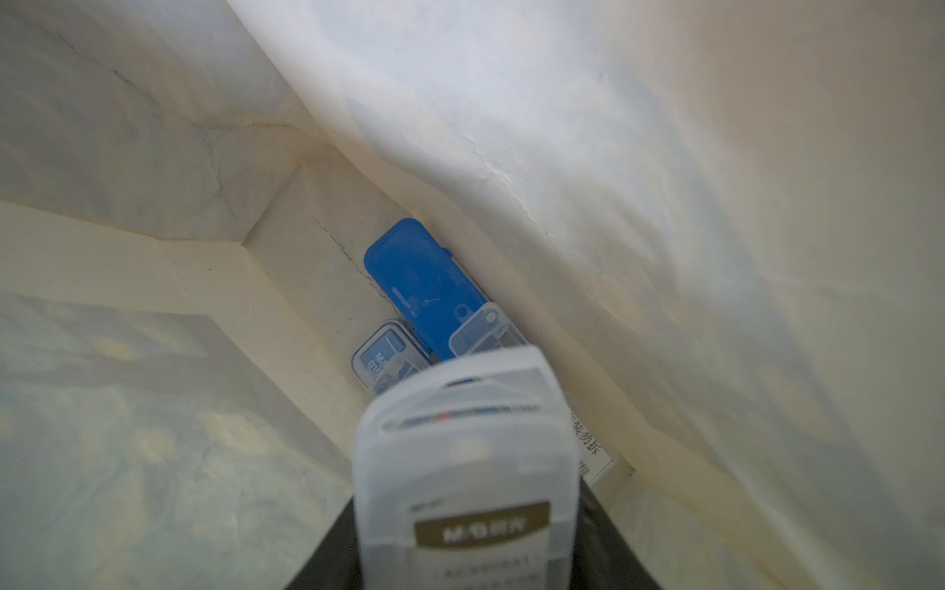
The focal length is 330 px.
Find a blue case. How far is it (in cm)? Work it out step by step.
Location: (408, 263)
Endpoints: (385, 233), (459, 327)
Size in the image = sqrt((459 - 385)^2 + (327 - 233)^2) = 120 px
True size ≈ 8.0 cm
Distance = focal length * true size / size in the image = 330 * 8.0 / 120 = 22.0 cm
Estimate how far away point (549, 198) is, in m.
0.131
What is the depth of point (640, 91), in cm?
6.9
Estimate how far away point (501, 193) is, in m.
0.157
